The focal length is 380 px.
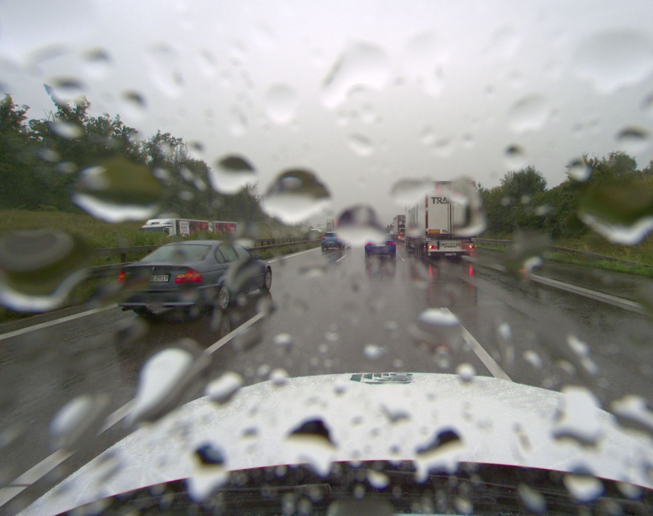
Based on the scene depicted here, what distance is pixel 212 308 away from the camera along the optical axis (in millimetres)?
7180

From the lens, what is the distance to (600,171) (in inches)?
879

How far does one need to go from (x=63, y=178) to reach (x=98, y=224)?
19446mm

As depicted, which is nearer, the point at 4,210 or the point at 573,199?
the point at 573,199

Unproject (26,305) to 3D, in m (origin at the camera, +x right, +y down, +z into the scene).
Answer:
(-5.68, 0.86, 8.34)

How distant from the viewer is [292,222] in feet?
212

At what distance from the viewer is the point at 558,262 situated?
17.3 m

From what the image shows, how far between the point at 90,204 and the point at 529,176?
67884 mm

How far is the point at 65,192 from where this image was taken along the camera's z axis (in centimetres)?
6125

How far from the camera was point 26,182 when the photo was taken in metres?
60.8

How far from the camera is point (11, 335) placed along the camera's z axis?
6827mm

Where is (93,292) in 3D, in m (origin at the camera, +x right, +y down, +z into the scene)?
(-5.41, 0.76, 10.00)

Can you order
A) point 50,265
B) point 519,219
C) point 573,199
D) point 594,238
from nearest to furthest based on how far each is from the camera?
point 50,265
point 594,238
point 573,199
point 519,219

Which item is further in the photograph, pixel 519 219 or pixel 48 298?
pixel 519 219

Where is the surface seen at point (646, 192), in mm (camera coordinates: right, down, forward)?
(19168, -3819, 20210)

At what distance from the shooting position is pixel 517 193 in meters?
34.1

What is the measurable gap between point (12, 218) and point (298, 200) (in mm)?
34788

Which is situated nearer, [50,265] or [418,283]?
[50,265]

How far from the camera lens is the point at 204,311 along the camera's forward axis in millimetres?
6943

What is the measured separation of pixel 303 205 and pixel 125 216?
30260 mm

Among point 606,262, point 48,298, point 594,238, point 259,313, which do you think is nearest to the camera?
point 259,313

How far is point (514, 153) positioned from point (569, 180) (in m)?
10.1

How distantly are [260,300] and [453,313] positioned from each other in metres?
4.55
